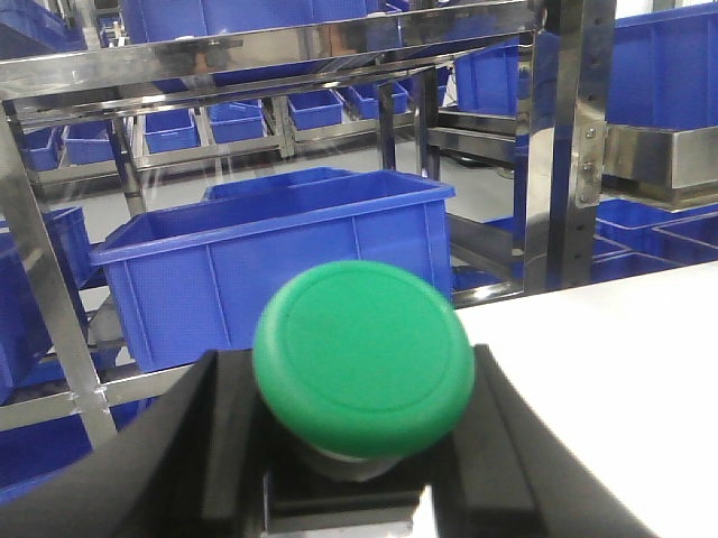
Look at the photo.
7.2 centimeters: is the green button wider than that?
No
